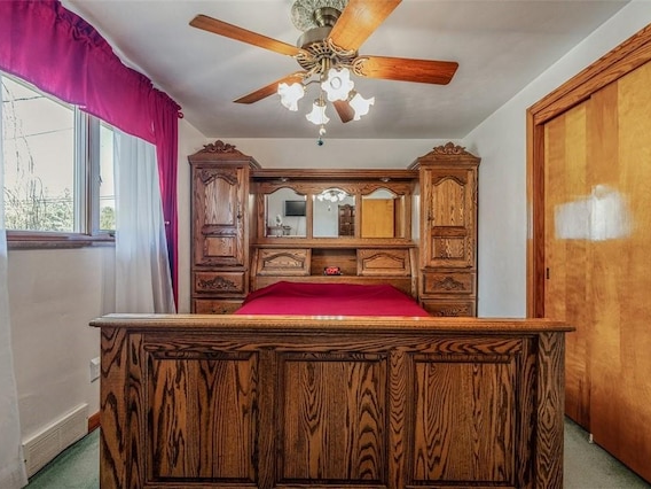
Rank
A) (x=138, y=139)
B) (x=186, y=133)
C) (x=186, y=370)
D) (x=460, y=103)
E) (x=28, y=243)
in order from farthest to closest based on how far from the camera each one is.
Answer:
(x=186, y=133) → (x=460, y=103) → (x=138, y=139) → (x=28, y=243) → (x=186, y=370)

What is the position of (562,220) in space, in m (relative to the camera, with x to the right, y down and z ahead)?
(1.59, -0.16, 2.21)

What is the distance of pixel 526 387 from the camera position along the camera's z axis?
125 cm

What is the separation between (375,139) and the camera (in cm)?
381

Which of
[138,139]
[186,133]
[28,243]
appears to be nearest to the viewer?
[28,243]

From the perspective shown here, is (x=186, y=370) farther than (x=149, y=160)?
No

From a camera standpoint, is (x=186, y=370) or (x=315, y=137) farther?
(x=315, y=137)

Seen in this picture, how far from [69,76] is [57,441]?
1.84m

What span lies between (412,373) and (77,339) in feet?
5.97

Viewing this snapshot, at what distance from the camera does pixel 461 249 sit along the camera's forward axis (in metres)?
3.33

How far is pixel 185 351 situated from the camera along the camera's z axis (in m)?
1.31

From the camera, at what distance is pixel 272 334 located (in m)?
1.29

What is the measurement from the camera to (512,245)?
269 centimetres

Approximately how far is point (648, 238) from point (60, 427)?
10.1 feet

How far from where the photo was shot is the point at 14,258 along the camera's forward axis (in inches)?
60.3

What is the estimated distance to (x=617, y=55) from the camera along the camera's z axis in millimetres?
1676

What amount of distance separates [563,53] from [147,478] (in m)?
3.10

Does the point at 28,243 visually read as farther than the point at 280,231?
No

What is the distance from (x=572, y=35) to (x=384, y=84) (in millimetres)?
1129

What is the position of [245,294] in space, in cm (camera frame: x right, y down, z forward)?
(-80, 50, 337)

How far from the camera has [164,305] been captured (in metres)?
2.54

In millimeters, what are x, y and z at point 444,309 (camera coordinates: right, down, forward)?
(1207, 658, 3357)

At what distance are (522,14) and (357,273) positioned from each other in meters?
2.56
